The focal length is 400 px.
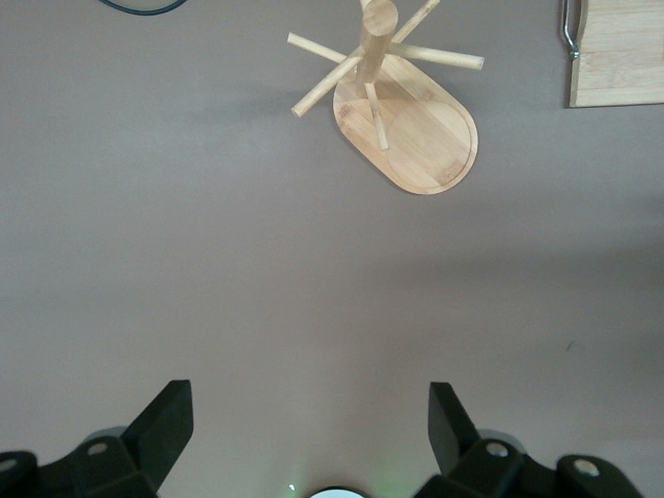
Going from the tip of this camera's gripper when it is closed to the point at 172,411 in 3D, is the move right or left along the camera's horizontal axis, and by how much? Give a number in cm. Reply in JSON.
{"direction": "left", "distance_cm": 4.4}

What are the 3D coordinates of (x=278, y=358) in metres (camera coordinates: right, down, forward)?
(-0.091, 0.169, 0.646)

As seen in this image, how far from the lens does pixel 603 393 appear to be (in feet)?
2.120

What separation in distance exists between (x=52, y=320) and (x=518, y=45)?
31.72 inches

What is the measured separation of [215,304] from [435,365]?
0.362 metres

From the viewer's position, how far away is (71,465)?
0.099 meters

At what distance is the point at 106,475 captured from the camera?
0.093m

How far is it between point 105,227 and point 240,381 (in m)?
0.318

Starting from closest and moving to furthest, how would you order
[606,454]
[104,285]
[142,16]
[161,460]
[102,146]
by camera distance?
[161,460]
[142,16]
[102,146]
[104,285]
[606,454]

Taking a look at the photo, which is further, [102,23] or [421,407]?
[421,407]

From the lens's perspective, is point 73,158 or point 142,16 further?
point 73,158

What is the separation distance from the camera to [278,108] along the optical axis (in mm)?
561

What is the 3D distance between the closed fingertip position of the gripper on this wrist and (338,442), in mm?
576

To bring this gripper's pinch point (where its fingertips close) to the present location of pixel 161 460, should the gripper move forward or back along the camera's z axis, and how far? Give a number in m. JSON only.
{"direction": "back", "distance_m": 0.038}

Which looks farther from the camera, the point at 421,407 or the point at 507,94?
the point at 421,407

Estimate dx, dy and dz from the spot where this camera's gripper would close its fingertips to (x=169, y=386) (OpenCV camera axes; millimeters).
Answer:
(-50, -14, -19)

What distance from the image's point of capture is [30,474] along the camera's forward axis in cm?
9.8

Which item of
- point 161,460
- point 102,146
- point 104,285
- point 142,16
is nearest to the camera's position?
point 161,460

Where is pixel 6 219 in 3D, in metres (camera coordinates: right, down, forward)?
(-0.496, -0.051, 0.602)

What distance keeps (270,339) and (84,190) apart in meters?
0.357

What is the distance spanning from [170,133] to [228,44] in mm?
148

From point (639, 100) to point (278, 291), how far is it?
56.7 cm

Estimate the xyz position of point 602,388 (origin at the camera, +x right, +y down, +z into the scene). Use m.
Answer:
(0.432, 0.218, 0.644)

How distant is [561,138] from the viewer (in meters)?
0.561

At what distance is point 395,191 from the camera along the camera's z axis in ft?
1.912

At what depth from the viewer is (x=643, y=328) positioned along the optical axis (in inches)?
24.43

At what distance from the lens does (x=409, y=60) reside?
545 millimetres
